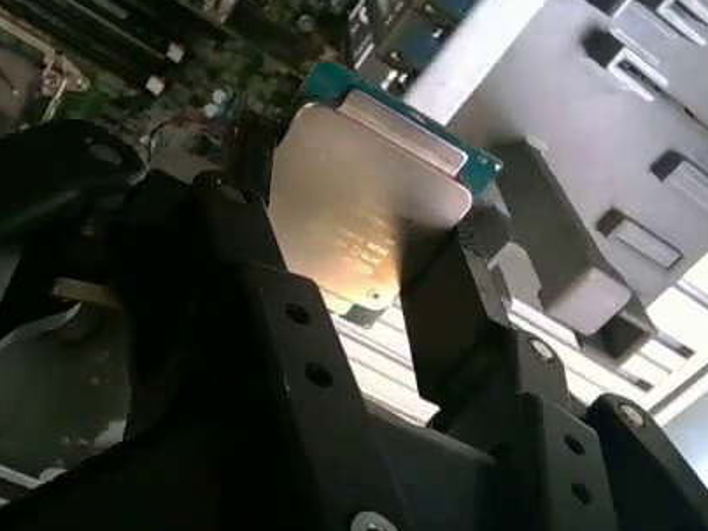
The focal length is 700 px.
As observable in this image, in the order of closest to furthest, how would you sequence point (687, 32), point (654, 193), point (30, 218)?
point (30, 218), point (687, 32), point (654, 193)

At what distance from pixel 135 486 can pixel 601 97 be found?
15.03 inches

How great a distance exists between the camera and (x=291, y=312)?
88mm

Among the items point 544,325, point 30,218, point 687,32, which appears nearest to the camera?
point 30,218

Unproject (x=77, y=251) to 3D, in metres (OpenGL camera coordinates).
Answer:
(-0.040, 0.002, -0.100)

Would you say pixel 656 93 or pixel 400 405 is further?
pixel 400 405

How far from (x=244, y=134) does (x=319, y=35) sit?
227 millimetres

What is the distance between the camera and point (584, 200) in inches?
16.92

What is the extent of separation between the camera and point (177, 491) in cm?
6.9

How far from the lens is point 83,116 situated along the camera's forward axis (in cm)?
36.6

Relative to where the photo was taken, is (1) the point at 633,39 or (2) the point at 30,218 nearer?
(2) the point at 30,218

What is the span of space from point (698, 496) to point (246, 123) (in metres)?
0.101

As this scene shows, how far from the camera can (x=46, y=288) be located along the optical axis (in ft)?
0.318

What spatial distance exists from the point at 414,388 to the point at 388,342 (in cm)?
4.9

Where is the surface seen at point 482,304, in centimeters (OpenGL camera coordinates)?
(2.4, -0.7, -12.9)

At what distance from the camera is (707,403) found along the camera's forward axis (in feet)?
1.811

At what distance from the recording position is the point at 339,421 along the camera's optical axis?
74 mm

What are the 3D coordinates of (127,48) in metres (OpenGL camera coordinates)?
(-0.115, 0.111, -0.343)

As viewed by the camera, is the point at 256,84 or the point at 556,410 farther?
the point at 256,84

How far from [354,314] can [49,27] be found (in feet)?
0.878

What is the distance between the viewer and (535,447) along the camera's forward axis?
8.9 centimetres

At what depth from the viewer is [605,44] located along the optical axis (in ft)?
1.207

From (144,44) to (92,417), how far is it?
0.193 metres
